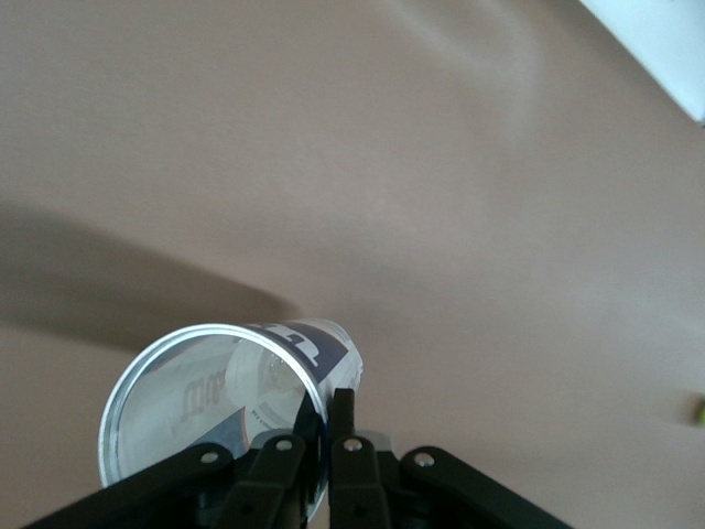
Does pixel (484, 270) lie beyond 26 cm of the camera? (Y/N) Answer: Y
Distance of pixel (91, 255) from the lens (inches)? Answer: Approximately 11.5 in
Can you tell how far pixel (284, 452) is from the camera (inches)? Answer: Approximately 4.6 in
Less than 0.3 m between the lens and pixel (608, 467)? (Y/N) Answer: N
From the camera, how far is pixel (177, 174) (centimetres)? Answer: Approximately 30.2 cm
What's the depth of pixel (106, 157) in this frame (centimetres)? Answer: Approximately 28.0 cm
